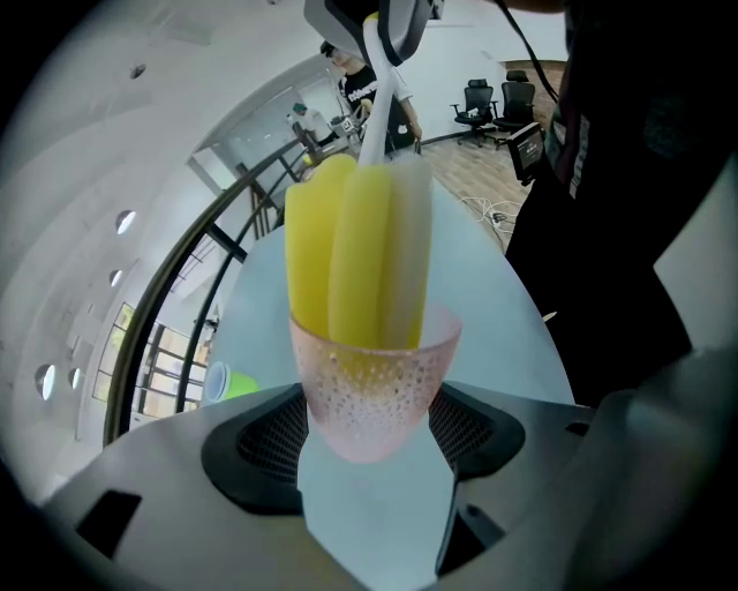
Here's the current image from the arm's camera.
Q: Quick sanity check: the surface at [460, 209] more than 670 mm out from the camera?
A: No.
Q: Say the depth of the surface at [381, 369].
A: ~5.1 cm.
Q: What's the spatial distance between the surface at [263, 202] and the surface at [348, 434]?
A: ~153.1 cm.
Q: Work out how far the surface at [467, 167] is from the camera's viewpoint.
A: ~193.9 cm.
